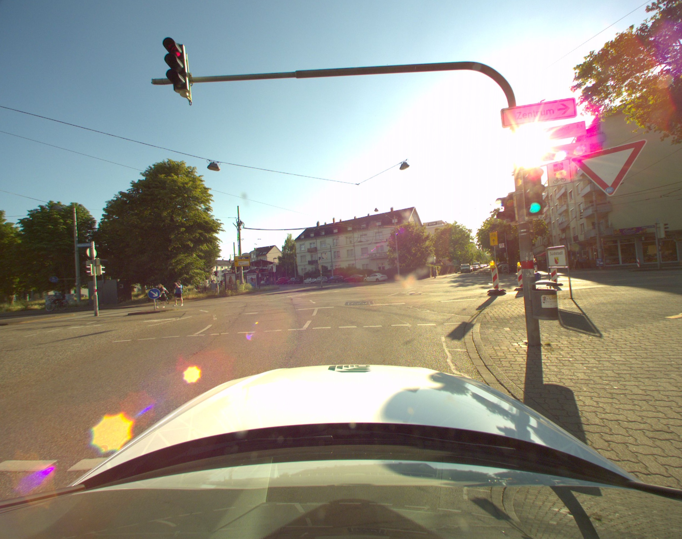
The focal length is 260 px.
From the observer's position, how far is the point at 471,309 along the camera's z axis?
880 cm

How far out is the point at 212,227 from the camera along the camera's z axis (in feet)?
97.6

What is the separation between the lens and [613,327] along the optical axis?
16.5 ft

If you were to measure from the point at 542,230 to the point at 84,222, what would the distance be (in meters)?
61.0

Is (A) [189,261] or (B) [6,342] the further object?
(A) [189,261]

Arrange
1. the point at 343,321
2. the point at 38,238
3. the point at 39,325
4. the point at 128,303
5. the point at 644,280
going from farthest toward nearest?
the point at 38,238, the point at 128,303, the point at 644,280, the point at 39,325, the point at 343,321

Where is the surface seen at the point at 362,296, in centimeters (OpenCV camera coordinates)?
(97, 161, 1456)

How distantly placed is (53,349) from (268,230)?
23.7m

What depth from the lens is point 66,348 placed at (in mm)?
6791

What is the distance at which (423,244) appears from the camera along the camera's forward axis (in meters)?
46.6

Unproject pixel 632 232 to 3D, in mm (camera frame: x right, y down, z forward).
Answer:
(31172, -3824, 27728)

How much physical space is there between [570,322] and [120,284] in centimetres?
3721

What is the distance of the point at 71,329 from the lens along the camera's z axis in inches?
408

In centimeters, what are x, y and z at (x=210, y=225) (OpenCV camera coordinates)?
(-1560, -486, 2939)

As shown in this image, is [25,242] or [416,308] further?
[25,242]

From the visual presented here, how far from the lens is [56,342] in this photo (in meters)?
7.81

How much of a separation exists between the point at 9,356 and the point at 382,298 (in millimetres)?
12463

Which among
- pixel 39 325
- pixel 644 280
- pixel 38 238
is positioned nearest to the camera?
pixel 39 325

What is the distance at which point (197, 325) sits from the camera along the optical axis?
8.76 m

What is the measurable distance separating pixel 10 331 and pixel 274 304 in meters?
11.5

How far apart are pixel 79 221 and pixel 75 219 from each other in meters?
0.48

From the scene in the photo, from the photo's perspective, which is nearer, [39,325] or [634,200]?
[39,325]

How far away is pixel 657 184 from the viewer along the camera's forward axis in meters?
27.7
